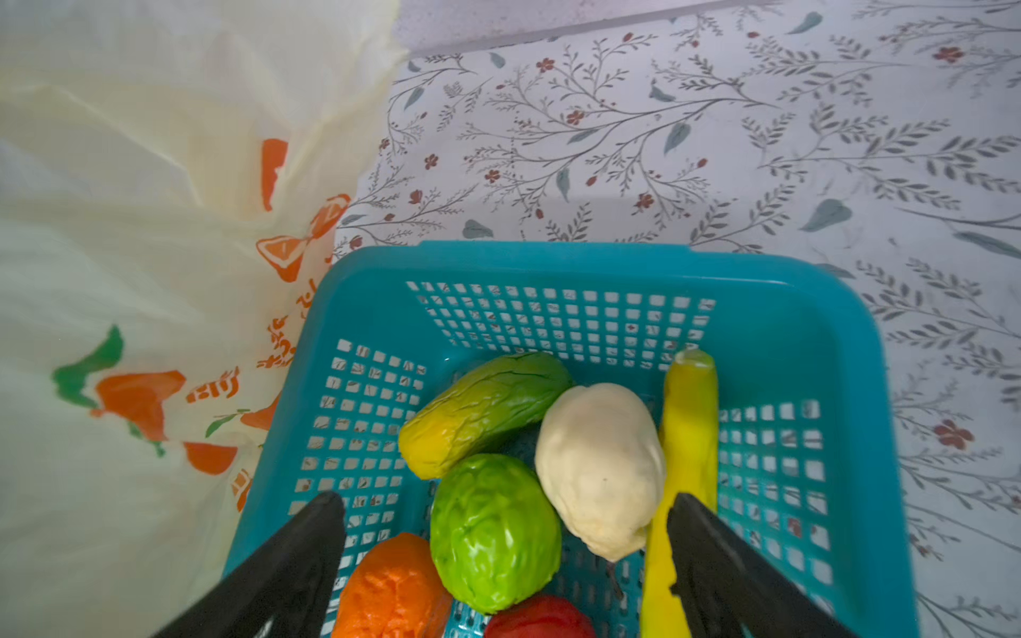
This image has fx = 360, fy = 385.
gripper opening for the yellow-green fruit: 4.7 centimeters
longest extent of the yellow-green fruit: 11.7 centimeters
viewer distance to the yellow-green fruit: 22.1 centimeters
